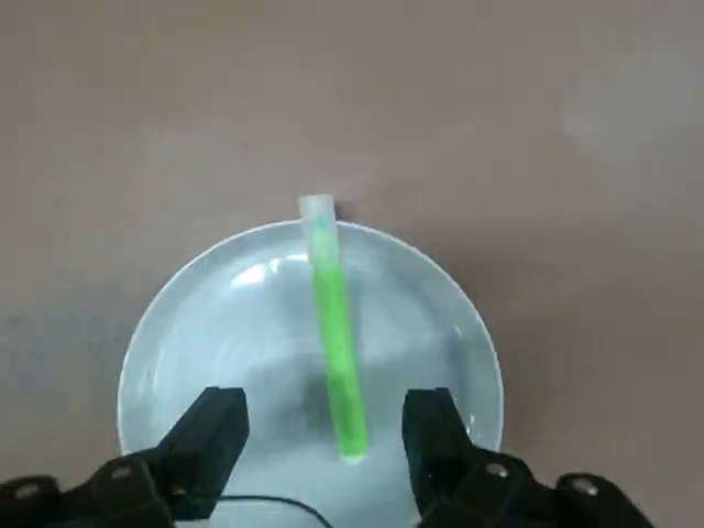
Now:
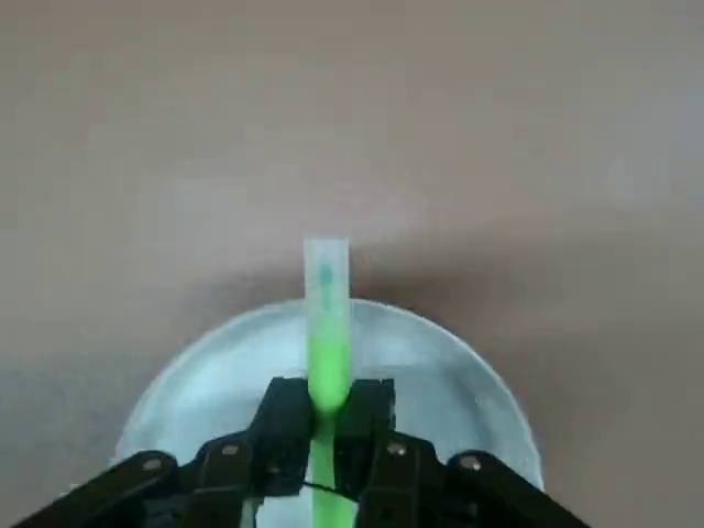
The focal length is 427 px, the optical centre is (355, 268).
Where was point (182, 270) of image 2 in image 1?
[156, 212]
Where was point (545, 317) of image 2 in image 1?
[495, 232]
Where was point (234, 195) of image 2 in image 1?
[199, 139]
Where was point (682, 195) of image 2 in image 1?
[614, 111]
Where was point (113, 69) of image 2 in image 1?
[75, 28]
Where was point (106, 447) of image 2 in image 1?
[99, 380]
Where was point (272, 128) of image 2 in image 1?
[229, 74]
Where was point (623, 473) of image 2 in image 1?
[576, 370]
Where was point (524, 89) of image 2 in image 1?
[461, 22]
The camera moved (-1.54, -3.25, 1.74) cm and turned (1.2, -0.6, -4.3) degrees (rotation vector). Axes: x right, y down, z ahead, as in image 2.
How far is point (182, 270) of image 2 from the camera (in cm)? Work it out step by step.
Match in image 1: (156, 212)
Lens distortion: small
With the camera's turn undone = (156, 212) rotated by (-1.2, 0.6, 4.3) degrees = (166, 207)
Shift in y = 207 - 270 = -63 px
Pixels from centre = 207 - 268 = -61 px
Depth = (focal length * move down - pixels from centre * move ahead) / shift = (427 * (-3.25) - (-61) * 1.74) / (-63) = (-1387.75 - (-106.14)) / (-63) = -1281.61 / (-63) = 20.3 cm
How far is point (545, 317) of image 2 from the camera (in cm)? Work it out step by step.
Match in image 1: (495, 232)
Lens distortion: small
With the camera's turn undone = (495, 232) rotated by (-1.2, 0.6, 4.3) degrees = (502, 252)
Shift in y = 252 - 317 = -65 px
Pixels from centre = 252 - 268 = -16 px
Depth = (focal length * move down - pixels from centre * move ahead) / shift = (427 * (-3.25) - (-16) * 1.74) / (-65) = (-1387.75 - (-27.84)) / (-65) = -1359.91 / (-65) = 20.9 cm
